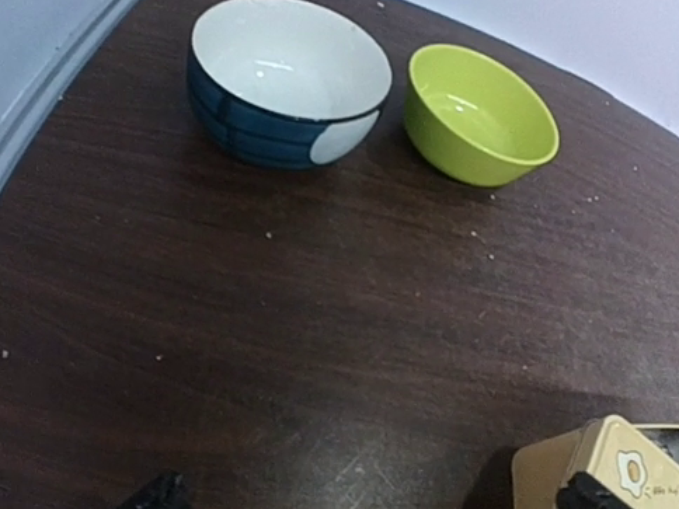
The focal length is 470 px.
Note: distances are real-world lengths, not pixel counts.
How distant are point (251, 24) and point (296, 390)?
0.209 meters

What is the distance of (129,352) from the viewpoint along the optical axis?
19.3 cm

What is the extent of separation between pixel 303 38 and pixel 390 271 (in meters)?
0.154

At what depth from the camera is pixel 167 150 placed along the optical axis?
0.834ft

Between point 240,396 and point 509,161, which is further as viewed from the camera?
point 509,161

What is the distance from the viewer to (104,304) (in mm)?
200

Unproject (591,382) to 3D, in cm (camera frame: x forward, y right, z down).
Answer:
(26.0, 15.7, 8.0)

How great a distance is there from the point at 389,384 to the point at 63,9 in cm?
37.7

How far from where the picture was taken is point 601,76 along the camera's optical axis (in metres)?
0.509

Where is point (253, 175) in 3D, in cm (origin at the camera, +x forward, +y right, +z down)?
(26.3, -4.9, -4.4)

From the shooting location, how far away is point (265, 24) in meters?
0.264

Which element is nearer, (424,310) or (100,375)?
(100,375)

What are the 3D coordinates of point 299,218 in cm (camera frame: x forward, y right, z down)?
(25.7, -2.2, -2.0)

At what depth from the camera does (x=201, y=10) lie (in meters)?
0.334

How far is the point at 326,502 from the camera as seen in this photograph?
0.184m

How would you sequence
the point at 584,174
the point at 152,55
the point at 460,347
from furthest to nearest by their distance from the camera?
the point at 584,174
the point at 152,55
the point at 460,347

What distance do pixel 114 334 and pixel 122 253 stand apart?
0.138 feet

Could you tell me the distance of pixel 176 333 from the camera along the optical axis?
0.205 metres

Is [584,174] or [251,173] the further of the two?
[584,174]

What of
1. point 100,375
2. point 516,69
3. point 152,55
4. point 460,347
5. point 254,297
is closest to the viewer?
point 100,375

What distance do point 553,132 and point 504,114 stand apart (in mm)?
47

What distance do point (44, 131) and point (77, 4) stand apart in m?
0.179

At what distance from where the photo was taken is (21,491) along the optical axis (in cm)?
14.7
